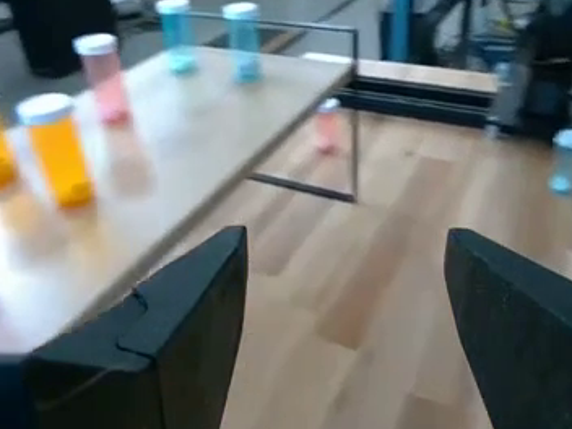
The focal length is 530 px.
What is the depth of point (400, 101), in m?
0.705
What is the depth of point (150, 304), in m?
0.070
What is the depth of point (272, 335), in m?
0.402
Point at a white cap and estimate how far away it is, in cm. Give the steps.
Location: (47, 108)
Edges: (18, 113), (73, 104)
Size in pixels = √((73 - 18)² + (113 - 104)²) = 56 px
Real size ≈ 2.8 cm
Distance from the camera = focal length · real size / size in pixels = 530 · 2.8 / 56 = 26.5 cm
